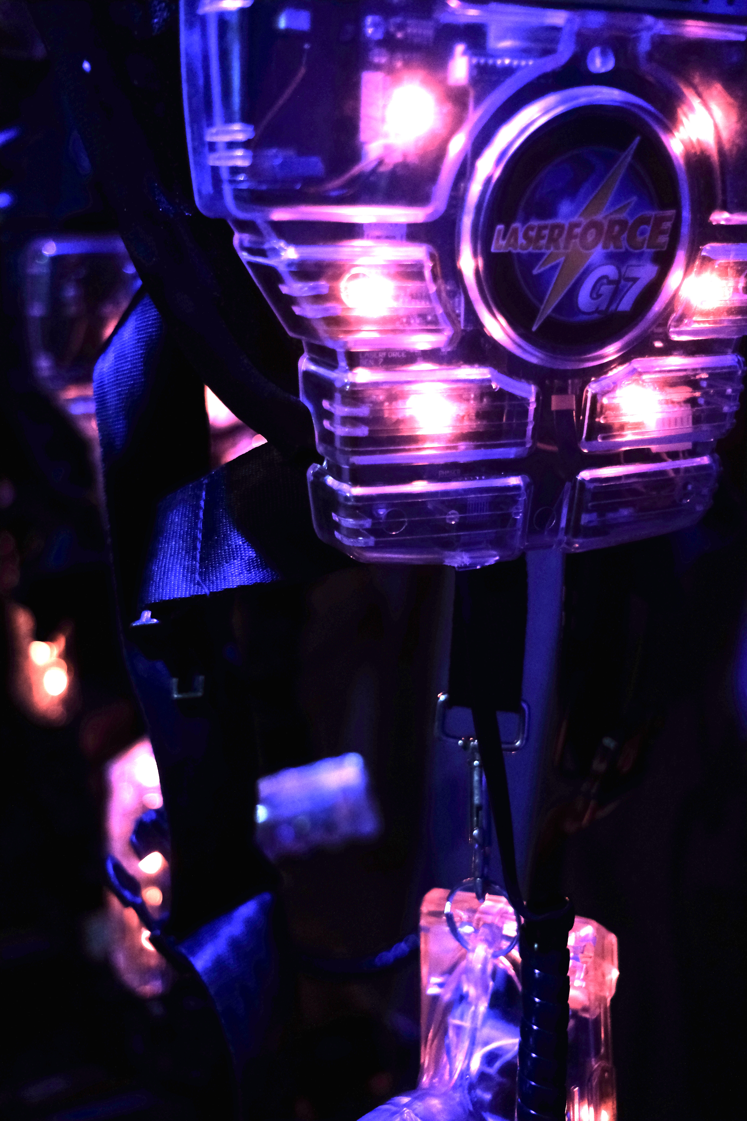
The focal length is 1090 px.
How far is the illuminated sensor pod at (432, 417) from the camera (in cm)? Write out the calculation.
Opposite edges: (300, 389), (536, 405)
Actual size ≈ 7.6 cm
Size in the image = √((536 − 300)² + (405 − 389)²) = 237 px
Depth = focal length × actual size / size in the image = 1090 × 7.6 / 237 = 35.0 cm
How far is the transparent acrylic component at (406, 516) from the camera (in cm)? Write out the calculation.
Opposite edges: (312, 512), (526, 523)
Actual size ≈ 7.2 cm
Size in the image = √((526 − 312)² + (523 − 512)²) = 214 px
Depth = focal length × actual size / size in the image = 1090 × 7.2 / 214 = 36.7 cm
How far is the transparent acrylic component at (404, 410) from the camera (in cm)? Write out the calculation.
Opposite edges: (300, 391), (536, 405)
Actual size ≈ 7.6 cm
Size in the image = √((536 − 300)² + (405 − 391)²) = 236 px
Depth = focal length × actual size / size in the image = 1090 × 7.6 / 236 = 35.1 cm
